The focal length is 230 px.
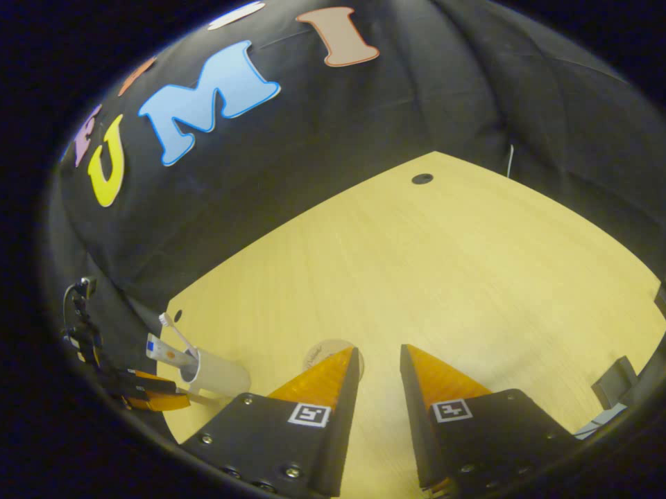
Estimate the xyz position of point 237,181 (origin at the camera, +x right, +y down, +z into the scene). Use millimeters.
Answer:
(-245, -197, 524)

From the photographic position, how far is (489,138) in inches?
19.16

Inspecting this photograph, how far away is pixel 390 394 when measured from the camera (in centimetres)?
17.5

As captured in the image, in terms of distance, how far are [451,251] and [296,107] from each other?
0.488 m

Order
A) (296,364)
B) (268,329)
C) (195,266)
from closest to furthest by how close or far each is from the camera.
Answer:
(296,364)
(268,329)
(195,266)

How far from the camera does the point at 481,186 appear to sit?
38.1cm

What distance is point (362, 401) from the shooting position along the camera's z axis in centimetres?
18.0

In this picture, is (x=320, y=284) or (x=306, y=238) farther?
(x=306, y=238)

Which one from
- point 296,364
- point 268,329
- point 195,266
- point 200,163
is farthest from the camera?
point 195,266

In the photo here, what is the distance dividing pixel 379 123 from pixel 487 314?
0.557 meters

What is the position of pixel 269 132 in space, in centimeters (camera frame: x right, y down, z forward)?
(-16.1, -31.6, 46.6)

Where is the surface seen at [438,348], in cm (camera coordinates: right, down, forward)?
(10.4, 11.3, 19.4)

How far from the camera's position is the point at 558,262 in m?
0.185

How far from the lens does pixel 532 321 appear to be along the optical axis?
0.158m

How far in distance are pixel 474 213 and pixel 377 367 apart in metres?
0.317

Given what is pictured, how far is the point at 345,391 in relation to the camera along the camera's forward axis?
9.1 centimetres

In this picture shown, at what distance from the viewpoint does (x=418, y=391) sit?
80 mm

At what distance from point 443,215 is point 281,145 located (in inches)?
16.17

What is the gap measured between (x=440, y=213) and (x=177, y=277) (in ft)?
2.657

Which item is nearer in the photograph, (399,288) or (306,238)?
(399,288)

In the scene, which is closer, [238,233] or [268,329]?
[268,329]

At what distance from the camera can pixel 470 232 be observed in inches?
11.98

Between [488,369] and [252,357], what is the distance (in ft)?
1.009
